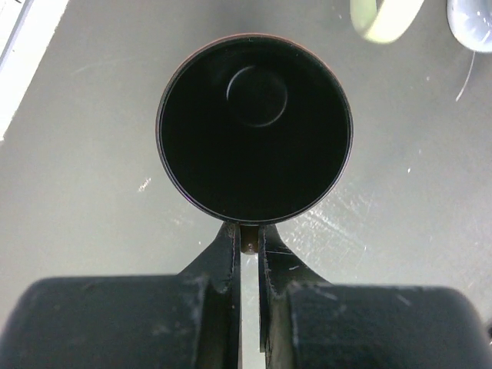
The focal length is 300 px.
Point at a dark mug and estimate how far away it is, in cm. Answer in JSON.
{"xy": [255, 118], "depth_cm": 15.1}
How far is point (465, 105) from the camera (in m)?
0.20
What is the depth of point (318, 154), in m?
0.12
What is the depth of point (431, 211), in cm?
23.1
